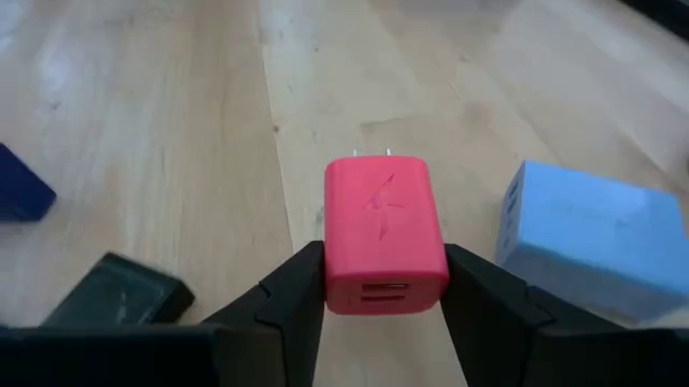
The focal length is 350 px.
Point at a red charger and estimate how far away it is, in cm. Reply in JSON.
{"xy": [384, 232], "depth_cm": 8.6}
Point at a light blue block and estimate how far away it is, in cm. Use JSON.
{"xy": [587, 243], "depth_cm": 11.5}
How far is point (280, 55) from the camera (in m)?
0.238
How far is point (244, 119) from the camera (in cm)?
19.6
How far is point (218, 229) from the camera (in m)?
0.151
